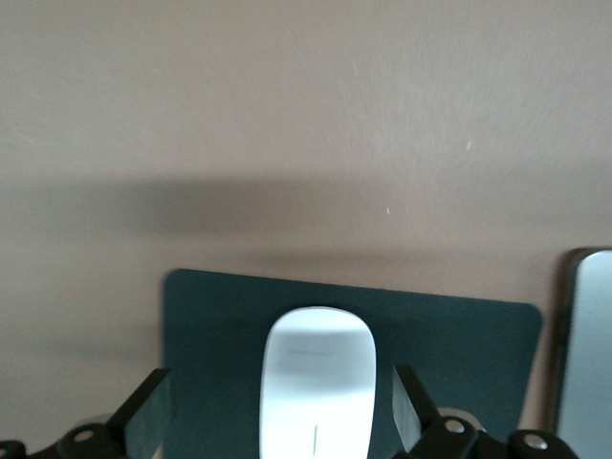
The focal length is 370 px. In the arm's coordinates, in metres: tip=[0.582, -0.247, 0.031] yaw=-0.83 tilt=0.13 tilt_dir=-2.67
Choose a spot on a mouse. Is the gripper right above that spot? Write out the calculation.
Mouse: at (316, 387)
Going straight down, the gripper lands at: (290, 345)
Offset right in the picture ≈ 0.013 m
Offset up in the picture ≈ -0.023 m
Picture right, in the arm's axes = (cos(yaw), sin(yaw)) = (cos(-0.83), sin(-0.83)) = (0.675, -0.738)
Picture up, in the arm's axes = (-sin(yaw), cos(yaw)) = (0.738, 0.675)
Move = offset right × picture right + offset up × picture up = 0.013 × (0.675, -0.738) + (-0.023) × (0.738, 0.675) = (-0.008, -0.025) m
New position = tip + move = (0.582, -0.247) + (-0.008, -0.025) = (0.574, -0.272) m
Length of the move = √((-0.008)² + (-0.025)²) = 0.026 m
Lined up (within 0.02 m)? 0.026 ≥ 0.02, so no
